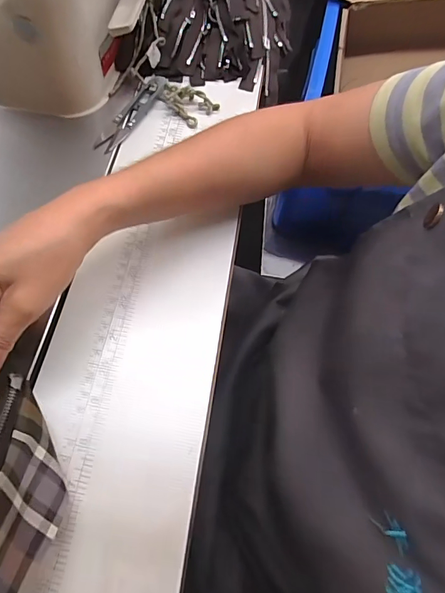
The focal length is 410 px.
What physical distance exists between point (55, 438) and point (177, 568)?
105 millimetres

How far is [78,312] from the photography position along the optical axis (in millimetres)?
297

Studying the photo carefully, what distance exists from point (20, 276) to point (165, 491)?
0.519ft

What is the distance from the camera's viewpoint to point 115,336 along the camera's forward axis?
295 millimetres

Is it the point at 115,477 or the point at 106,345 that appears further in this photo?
the point at 106,345

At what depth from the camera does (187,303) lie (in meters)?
0.315

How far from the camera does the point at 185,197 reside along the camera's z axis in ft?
0.929

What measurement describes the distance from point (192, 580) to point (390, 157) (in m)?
0.383

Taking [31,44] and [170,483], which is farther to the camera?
[31,44]

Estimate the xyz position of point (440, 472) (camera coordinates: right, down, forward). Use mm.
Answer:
(91, 73, 197)

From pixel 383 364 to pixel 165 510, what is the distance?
0.508 ft

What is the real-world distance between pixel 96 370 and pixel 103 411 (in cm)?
2.9

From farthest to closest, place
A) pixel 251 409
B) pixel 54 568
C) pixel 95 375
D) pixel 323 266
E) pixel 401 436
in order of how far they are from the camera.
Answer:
1. pixel 251 409
2. pixel 323 266
3. pixel 95 375
4. pixel 54 568
5. pixel 401 436

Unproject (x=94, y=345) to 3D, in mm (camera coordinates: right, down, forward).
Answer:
(-94, 34, 292)

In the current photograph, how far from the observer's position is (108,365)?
287 millimetres

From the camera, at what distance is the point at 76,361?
0.934 ft

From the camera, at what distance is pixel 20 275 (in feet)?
0.706

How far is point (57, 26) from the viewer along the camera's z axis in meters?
0.305

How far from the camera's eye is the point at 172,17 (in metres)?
0.406

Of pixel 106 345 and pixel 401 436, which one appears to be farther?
pixel 106 345

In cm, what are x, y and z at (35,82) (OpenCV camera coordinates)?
(-17.3, -19.7, 34.2)

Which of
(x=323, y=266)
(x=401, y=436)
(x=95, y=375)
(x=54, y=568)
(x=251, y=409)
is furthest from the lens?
(x=251, y=409)

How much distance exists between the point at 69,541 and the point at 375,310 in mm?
221
